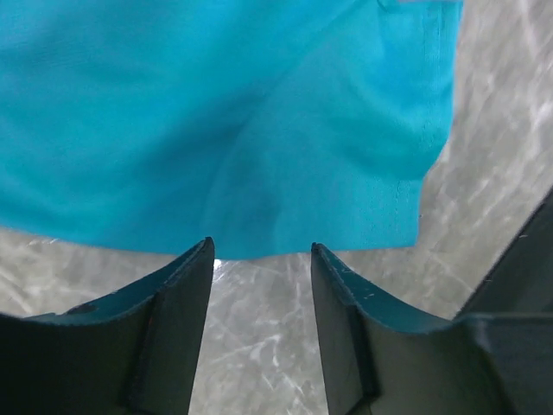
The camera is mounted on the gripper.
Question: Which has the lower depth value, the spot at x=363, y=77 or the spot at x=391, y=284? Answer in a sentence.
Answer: The spot at x=363, y=77 is nearer the lens.

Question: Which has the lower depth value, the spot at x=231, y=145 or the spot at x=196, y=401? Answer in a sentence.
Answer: The spot at x=231, y=145 is nearer the lens.

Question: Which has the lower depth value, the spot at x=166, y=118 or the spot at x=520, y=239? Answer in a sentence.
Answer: The spot at x=166, y=118 is nearer the lens.

